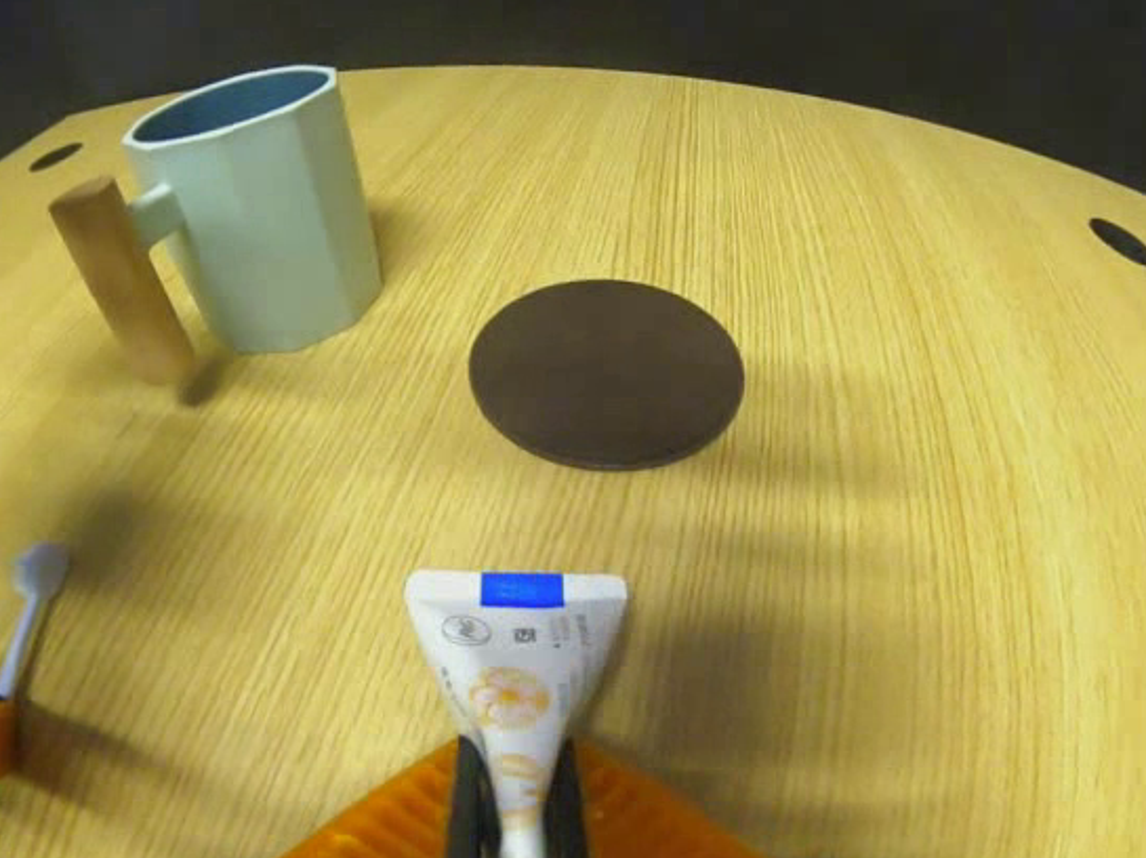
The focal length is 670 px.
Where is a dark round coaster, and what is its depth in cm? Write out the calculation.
Pixel: (606, 373)
Opposite edges: (469, 376), (745, 376)
Span in the image = 745 - 469 = 276 px
Real span ~ 8.7 cm
Distance = focal length * real span / span in the image = 670 * 8.7 / 276 = 21.1 cm
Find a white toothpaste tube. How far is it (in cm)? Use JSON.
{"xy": [518, 648], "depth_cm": 13.9}
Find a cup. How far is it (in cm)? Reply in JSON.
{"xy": [257, 207], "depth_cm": 17.8}
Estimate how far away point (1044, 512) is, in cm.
16.3
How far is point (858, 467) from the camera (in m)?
0.179
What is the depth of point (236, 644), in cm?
16.0
